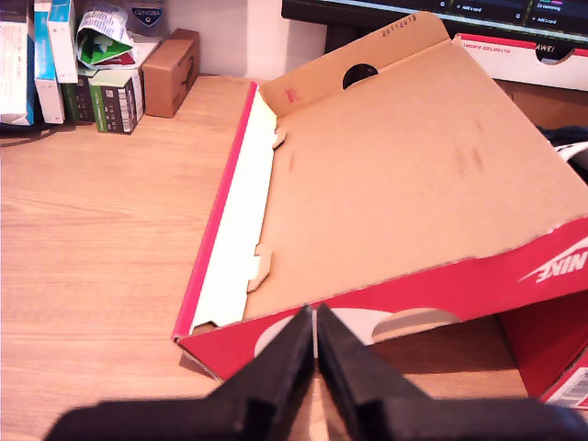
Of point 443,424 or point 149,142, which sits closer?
point 443,424

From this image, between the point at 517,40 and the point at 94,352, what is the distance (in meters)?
0.475

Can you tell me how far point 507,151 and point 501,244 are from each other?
2.82 inches

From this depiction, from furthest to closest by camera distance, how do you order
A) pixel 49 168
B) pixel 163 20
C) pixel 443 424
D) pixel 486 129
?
pixel 163 20
pixel 49 168
pixel 486 129
pixel 443 424

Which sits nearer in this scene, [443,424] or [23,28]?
[443,424]

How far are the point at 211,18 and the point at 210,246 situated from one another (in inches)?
15.68

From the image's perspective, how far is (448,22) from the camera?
0.438m

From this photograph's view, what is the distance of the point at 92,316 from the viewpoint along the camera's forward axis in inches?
9.88

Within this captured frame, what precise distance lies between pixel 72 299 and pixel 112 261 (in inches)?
1.50

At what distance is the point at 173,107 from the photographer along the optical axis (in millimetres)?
455

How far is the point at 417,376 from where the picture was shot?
244 millimetres

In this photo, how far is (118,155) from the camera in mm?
390

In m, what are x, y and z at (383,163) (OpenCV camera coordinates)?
(0.055, -0.046, 0.289)

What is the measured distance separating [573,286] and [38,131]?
0.451m

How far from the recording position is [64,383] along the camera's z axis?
21.7cm

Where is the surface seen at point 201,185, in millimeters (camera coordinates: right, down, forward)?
(-92, -39, 370)

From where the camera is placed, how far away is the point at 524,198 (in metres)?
0.202

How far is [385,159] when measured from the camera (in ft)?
0.955

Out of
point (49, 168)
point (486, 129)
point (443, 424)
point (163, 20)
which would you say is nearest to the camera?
point (443, 424)

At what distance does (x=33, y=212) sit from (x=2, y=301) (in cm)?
8.8

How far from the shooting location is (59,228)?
0.306 meters

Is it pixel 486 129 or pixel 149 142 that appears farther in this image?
pixel 149 142

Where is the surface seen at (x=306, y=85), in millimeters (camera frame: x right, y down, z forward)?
(2, -148, 429)
